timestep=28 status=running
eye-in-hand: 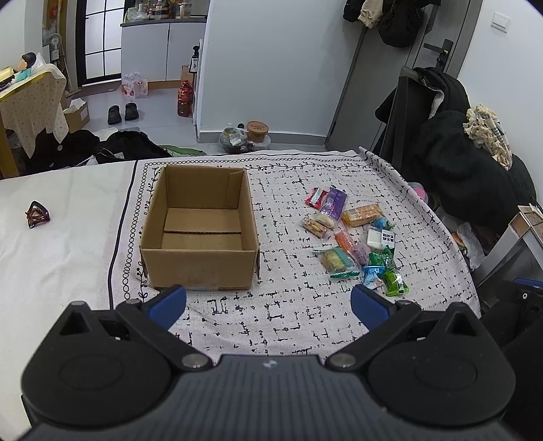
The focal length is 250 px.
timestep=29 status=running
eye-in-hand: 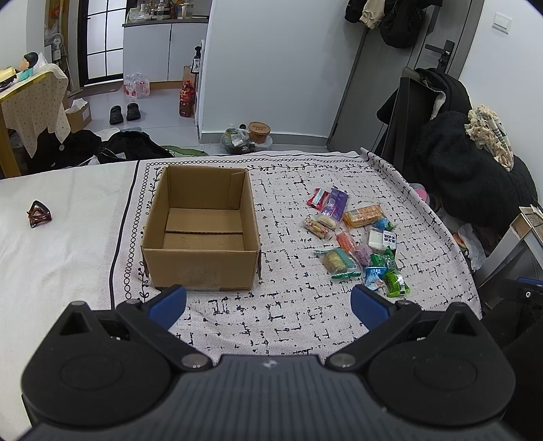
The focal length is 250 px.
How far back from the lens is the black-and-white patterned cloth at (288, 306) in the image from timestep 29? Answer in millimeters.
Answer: 372
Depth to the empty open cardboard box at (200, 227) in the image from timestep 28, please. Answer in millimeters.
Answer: 455
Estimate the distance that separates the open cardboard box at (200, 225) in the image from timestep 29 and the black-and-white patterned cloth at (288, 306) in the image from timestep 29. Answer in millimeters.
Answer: 215
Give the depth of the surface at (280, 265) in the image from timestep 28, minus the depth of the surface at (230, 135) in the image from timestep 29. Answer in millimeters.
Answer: -962
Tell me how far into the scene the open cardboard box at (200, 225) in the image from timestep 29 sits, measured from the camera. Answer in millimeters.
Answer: 457
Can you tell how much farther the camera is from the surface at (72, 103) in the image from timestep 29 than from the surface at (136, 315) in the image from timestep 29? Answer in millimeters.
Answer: 1295
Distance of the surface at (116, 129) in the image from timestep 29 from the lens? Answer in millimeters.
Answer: 1453
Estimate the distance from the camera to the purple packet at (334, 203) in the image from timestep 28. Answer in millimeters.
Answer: 534
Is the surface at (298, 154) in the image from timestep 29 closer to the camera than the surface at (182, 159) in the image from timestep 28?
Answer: no
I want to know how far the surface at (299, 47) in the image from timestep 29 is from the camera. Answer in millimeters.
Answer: 1207
